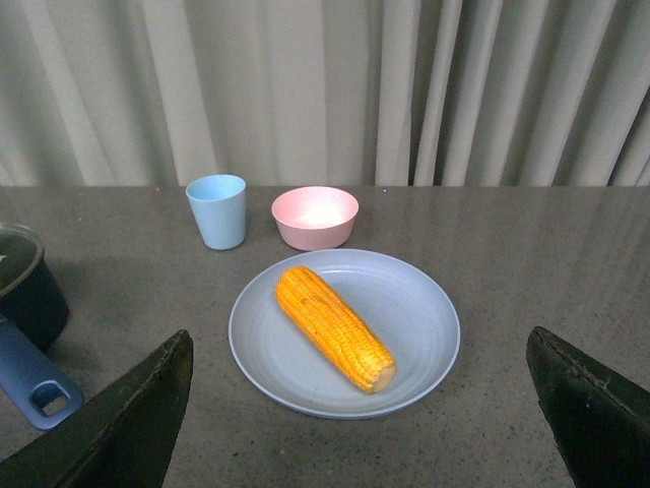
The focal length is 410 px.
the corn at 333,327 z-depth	36.6 cm
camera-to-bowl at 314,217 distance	60.2 cm
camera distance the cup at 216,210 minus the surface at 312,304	11.5 cm
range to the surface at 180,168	70.7 cm
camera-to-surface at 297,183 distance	72.4 cm
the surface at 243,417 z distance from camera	34.2 cm
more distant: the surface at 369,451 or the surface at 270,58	the surface at 270,58
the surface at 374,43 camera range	60.8 cm
